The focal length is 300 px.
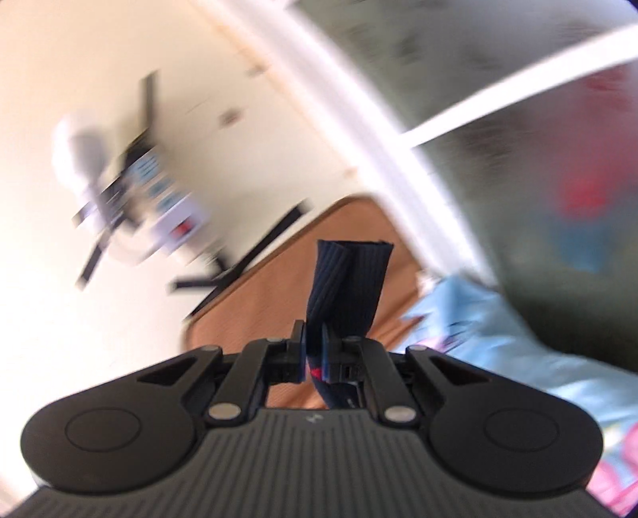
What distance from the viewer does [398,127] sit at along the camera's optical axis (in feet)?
1.15

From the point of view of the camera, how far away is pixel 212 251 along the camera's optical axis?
0.31 metres

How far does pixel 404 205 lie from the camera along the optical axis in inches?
14.54

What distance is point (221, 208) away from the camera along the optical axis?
1.036 ft

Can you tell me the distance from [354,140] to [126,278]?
1.064ft

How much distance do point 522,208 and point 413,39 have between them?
255mm

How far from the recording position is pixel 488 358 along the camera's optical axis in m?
0.24

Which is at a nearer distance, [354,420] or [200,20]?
[354,420]

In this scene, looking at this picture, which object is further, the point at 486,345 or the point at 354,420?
the point at 486,345

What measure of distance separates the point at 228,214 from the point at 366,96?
0.23m

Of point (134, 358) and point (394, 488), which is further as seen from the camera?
point (134, 358)

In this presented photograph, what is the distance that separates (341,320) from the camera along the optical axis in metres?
0.12

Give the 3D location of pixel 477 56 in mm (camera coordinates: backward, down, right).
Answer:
(-228, -218, 173)

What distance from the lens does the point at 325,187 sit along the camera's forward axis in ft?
1.14

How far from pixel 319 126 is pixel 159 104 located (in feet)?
0.67

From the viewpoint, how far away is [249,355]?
8.2cm

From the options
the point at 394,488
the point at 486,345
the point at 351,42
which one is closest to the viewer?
the point at 394,488

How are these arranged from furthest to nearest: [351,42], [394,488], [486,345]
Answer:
[351,42]
[486,345]
[394,488]

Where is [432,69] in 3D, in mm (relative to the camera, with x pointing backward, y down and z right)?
(-280, -224, 138)

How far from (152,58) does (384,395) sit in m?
0.44

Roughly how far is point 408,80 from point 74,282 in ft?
1.58

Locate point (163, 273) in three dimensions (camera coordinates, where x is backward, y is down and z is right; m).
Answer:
(-0.301, 0.017, -0.174)

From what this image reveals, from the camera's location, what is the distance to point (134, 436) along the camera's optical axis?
44 mm
